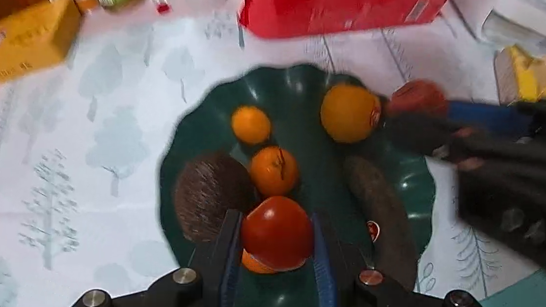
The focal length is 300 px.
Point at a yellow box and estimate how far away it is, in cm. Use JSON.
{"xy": [35, 38], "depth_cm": 29.2}
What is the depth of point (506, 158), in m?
0.06
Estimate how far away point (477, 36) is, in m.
0.36
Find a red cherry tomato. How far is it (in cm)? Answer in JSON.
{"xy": [278, 231], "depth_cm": 10.7}
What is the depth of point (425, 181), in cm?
25.0
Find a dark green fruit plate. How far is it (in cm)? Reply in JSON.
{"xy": [283, 301], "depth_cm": 21.6}
